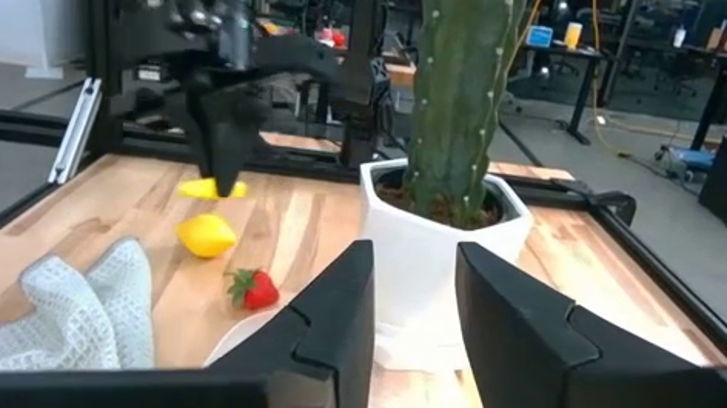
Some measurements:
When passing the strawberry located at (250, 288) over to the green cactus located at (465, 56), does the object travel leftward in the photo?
No.

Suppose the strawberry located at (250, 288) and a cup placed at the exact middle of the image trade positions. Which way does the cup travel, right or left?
Left.

